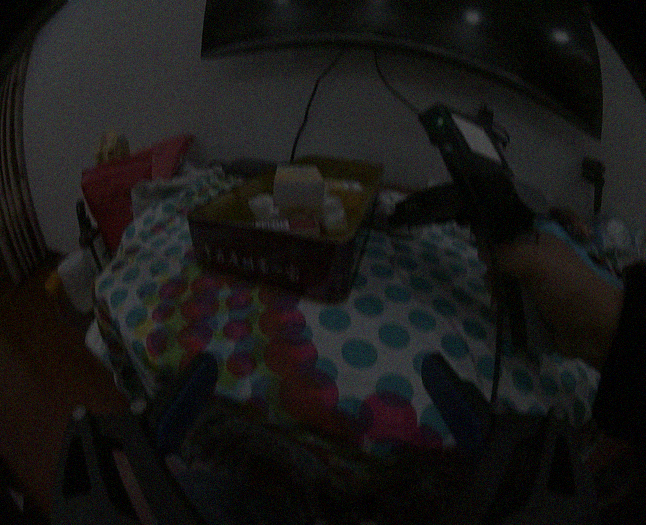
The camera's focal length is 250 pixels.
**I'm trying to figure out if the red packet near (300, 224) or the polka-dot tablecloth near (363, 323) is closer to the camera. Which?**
The polka-dot tablecloth

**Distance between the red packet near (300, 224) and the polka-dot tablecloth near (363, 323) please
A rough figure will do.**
11 cm

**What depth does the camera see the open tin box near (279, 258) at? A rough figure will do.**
19 cm

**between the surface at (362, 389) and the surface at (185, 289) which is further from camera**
The surface at (185, 289)

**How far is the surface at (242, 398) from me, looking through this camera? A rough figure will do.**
13 cm

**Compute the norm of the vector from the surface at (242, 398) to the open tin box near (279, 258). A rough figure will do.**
10 cm

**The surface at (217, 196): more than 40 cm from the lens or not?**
No

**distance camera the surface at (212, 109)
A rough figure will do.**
49 cm

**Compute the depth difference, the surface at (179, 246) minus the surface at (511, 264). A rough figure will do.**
13 cm

